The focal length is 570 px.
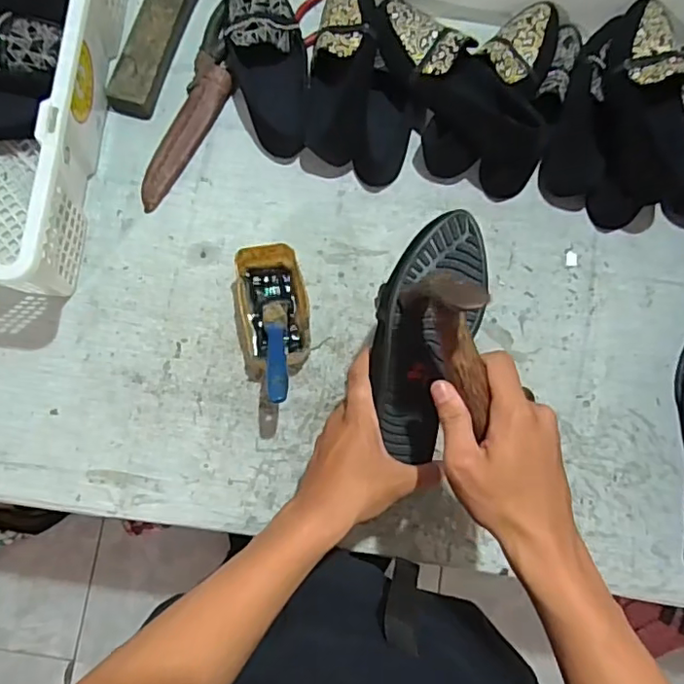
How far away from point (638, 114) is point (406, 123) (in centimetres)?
25.6

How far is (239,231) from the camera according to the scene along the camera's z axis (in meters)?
0.677

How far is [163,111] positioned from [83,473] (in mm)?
447

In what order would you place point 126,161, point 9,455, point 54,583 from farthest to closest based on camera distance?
point 54,583
point 126,161
point 9,455

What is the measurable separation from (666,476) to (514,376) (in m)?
0.379

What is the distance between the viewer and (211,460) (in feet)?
2.033

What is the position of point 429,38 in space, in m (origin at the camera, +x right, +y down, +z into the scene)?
(0.098, -0.344, 0.654)

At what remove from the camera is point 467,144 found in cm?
66.9

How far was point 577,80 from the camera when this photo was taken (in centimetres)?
68.0

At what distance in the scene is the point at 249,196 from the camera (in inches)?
27.11

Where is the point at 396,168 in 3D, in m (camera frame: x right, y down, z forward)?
(0.066, -0.212, 0.702)

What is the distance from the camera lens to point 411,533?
0.623 metres

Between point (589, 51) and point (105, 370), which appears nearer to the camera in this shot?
point (105, 370)

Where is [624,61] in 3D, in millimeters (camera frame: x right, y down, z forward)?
(318, -317, 663)

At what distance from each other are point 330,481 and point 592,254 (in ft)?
1.513

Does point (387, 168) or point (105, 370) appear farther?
point (387, 168)

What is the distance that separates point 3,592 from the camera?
1244mm

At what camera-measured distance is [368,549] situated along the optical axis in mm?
618

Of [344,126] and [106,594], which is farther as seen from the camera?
[106,594]

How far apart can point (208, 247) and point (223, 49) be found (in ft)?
0.840

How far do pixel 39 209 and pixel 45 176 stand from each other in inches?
1.29

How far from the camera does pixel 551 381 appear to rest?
2.188 feet

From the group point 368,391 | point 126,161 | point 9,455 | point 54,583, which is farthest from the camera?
point 54,583
